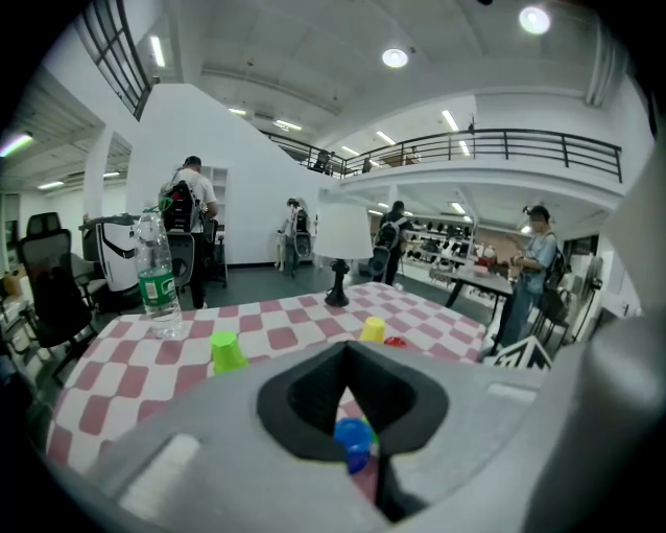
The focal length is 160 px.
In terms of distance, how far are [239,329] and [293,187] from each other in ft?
10.52

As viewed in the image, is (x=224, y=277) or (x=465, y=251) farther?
(x=465, y=251)

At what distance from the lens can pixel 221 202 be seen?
2178 millimetres

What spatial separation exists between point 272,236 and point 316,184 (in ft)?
5.01

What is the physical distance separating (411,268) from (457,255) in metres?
1.32

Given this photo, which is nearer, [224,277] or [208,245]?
[208,245]

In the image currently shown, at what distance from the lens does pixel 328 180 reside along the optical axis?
476.1 cm

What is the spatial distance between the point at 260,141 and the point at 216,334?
3.32m

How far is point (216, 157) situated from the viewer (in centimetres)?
192.5

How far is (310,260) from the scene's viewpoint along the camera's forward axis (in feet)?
11.99

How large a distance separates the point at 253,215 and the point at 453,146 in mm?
4395

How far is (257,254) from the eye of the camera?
113.88 inches

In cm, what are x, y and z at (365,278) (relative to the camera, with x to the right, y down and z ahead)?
(65.8, 24.2, 309.4)

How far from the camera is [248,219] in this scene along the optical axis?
2600 mm

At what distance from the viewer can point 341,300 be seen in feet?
1.87

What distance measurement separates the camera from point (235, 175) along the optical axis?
87.05 inches

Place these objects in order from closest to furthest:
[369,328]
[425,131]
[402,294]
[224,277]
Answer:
[369,328] < [402,294] < [224,277] < [425,131]

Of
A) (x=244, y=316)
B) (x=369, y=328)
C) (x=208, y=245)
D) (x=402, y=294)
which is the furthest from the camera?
(x=208, y=245)

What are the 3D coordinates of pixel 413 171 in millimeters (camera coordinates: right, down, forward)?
(1766, -2097, 2909)

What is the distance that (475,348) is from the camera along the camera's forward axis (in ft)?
1.08

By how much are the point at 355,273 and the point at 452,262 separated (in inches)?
86.71

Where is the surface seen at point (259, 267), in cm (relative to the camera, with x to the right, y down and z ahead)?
(-146.0, 1.2, 297.6)
